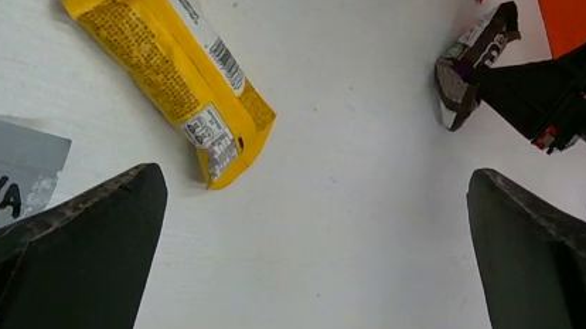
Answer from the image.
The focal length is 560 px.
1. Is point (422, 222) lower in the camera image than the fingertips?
Yes
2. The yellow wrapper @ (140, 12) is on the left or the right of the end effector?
Left
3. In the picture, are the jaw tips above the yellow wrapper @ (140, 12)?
No
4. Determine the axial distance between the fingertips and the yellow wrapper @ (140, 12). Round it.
13 cm
